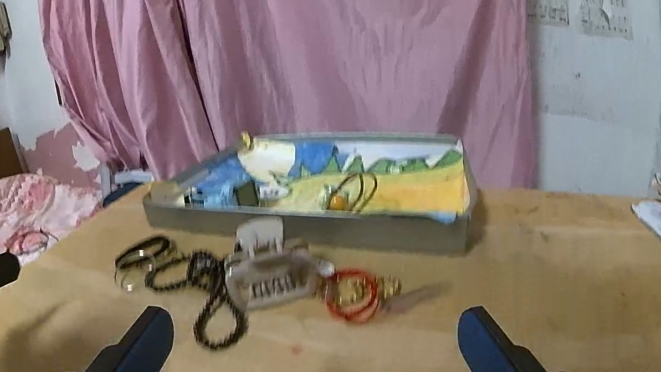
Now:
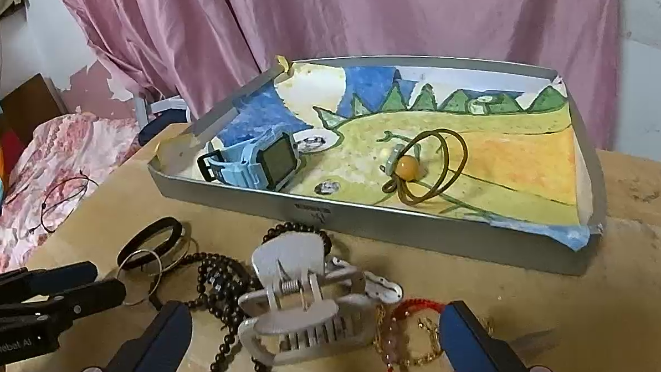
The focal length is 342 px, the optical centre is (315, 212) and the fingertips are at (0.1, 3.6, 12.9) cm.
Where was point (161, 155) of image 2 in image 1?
[152, 193]
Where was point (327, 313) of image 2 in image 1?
[287, 268]
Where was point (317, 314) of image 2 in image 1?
[279, 269]
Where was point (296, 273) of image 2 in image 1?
[265, 239]
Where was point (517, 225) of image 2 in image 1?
[407, 212]
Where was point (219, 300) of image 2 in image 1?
[205, 276]
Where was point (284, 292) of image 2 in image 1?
[258, 249]
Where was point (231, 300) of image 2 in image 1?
[214, 277]
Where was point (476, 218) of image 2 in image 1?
[379, 212]
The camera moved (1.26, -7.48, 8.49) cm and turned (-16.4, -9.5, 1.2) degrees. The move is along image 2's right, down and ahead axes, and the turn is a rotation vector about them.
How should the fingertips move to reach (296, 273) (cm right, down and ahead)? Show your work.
Match in image 1: (265, 239)
Lens distortion: small
Without the rotation = (265, 239) rotated by (16.4, 9.5, -1.2) degrees = (322, 140)
Shift in y = 140 - 273 = -133 px
Pixels from centre = 140 - 212 = -72 px
Depth = (focal length * move down - pixels from centre * move ahead) / shift = (342 * (-7.48) - (-72) * 8.49) / (-133) = (-2558.16 - (-611.28)) / (-133) = -1946.88 / (-133) = 14.6 cm
Right of the camera = (x - centre x) * depth / focal length = (296 - 315) * 14.6 / 342 = -0.8 cm
Down from the camera = (y - centre y) * depth / focal length = (273 - 212) * 14.6 / 342 = 2.6 cm
Offset = (right, down, depth) - fingertips = (-0.8, 2.6, 14.6) - (0.1, 3.6, 12.9) = (-0.9, -1.0, 1.7) cm
Would closing now pinch that exact spot? no
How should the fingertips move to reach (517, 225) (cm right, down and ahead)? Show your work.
Match in image 1: (407, 212)
Lens distortion: large, but it mostly cancels out here
Without the rotation = (407, 212) rotated by (16.4, 9.5, -1.2) degrees = (476, 105)
Shift in y = 105 - 225 = -120 px
Pixels from centre = 105 - 212 = -107 px
Depth = (focal length * move down - pixels from centre * move ahead) / shift = (342 * (-7.48) - (-107) * 8.49) / (-120) = (-2558.16 - (-908.43)) / (-120) = -1649.73 / (-120) = 13.7 cm
Right of the camera ≈ 9.2 cm
Down from the camera ≈ 0.6 cm
Offset = (right, down, depth) - fingertips = (9.2, 0.6, 13.7) - (0.1, 3.6, 12.9) = (9.1, -3.0, 0.8) cm
Would closing now pinch that exact spot? no
